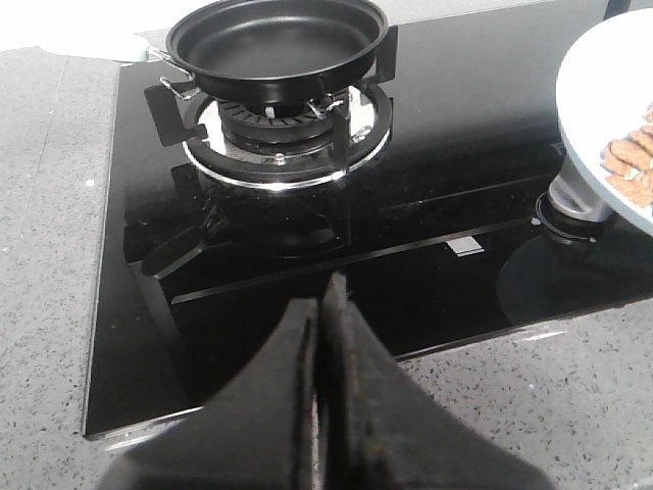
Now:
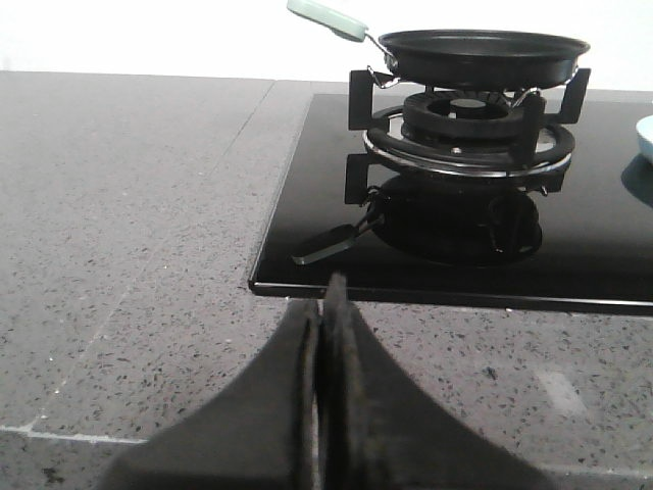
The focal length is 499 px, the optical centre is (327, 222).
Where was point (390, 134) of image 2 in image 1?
[210, 139]
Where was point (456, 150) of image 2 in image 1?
[278, 156]
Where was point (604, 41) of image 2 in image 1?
out of view
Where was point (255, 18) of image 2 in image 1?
out of view
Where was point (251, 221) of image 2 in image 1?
[75, 317]
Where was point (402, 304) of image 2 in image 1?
hidden
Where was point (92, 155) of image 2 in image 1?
out of view
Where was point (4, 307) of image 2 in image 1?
out of view
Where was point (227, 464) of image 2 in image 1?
on the gripper
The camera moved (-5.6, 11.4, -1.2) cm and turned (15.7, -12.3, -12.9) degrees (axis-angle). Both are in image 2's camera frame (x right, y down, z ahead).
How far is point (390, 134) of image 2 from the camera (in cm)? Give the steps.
Match in image 1: (210, 139)
Lens distortion: small
With the camera's turn undone = (210, 139) rotated by (-15.7, 12.3, 12.9) degrees = (325, 265)
Disparity in y = 265 − 134 = 131 px
Pixels from centre = 265 − 222 = 43 px
Depth = (focal length × move down − pixels from centre × move ahead) ÷ disparity = (499 × 11.4 − 43 × (-1.2)) ÷ 131 = (5688.6 − (-51.6)) ÷ 131 = 5740.2 ÷ 131 = 43.8 cm
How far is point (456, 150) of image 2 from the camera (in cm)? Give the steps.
Match in image 1: (278, 156)
Lens distortion: small
With the camera's turn undone = (278, 156) rotated by (-15.7, 12.3, 12.9) degrees = (386, 296)
Disparity in y = 296 − 150 = 146 px
Pixels from centre = 296 − 222 = 74 px
Depth = (focal length × move down − pixels from centre × move ahead) ÷ disparity = (499 × 11.4 − 74 × (-1.2)) ÷ 146 = (5688.6 − (-88.8)) ÷ 146 = 5777.4 ÷ 146 = 39.6 cm
